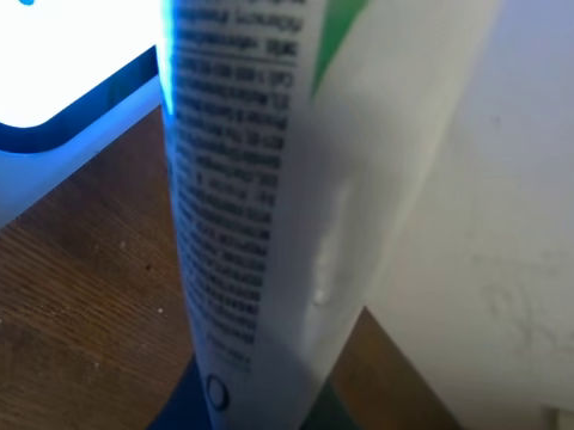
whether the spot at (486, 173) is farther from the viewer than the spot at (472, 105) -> yes
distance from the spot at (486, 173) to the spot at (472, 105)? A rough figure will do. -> 5 cm
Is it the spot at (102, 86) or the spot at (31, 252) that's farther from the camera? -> the spot at (31, 252)
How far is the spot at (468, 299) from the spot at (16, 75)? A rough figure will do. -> 35 cm
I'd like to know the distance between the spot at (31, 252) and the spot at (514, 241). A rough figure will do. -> 27 cm
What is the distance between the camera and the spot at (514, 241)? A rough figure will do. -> 26 cm
